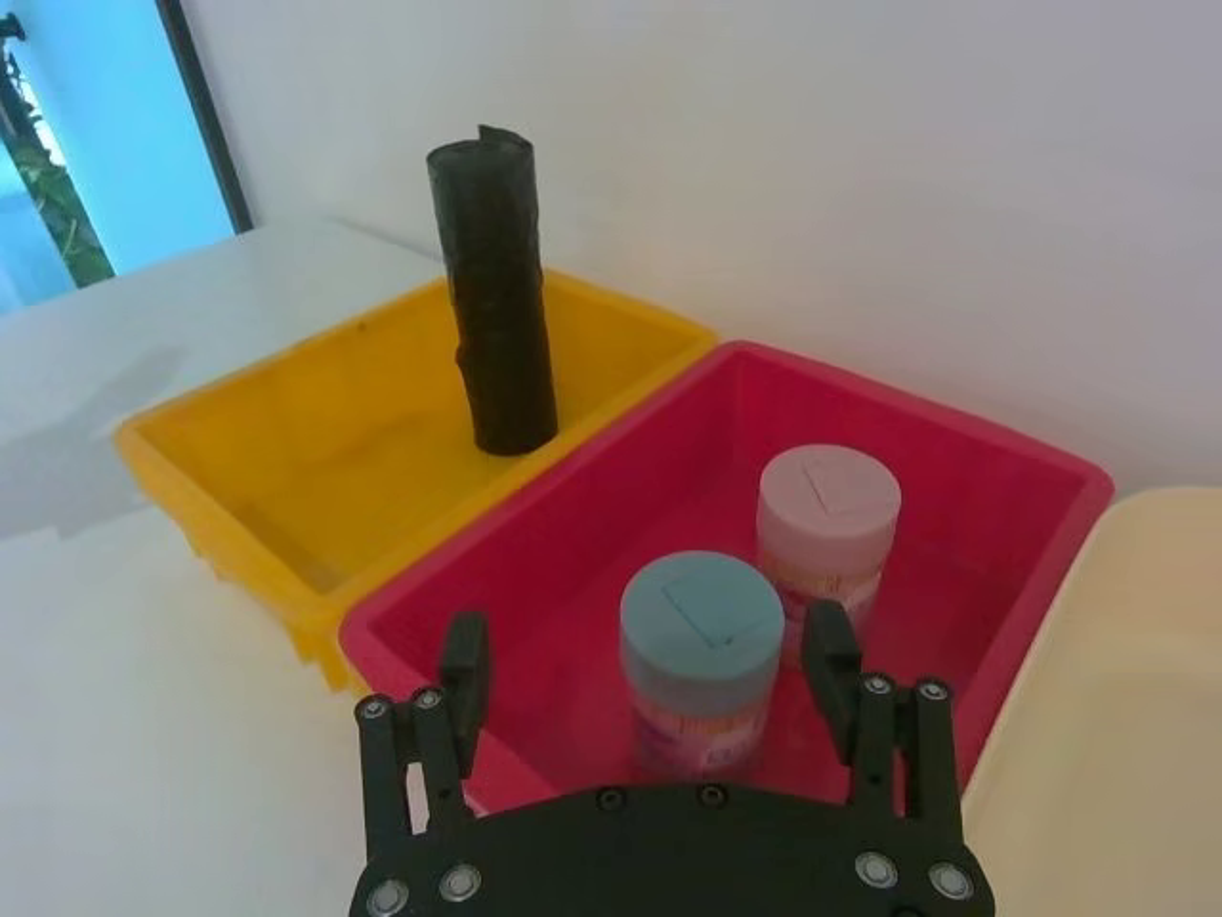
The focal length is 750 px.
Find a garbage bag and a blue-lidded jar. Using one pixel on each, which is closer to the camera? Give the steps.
Garbage bag: at (493, 287), depth ≈ 34.5 cm
Blue-lidded jar: at (701, 642), depth ≈ 21.2 cm
Depths: 21.2 < 34.5
Closer to the camera: blue-lidded jar
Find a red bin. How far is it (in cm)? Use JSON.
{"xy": [1032, 480], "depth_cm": 29.1}
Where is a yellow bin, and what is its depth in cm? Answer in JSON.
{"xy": [209, 469], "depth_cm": 36.7}
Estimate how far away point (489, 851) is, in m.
0.103
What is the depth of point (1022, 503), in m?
0.297
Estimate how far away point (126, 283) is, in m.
0.591
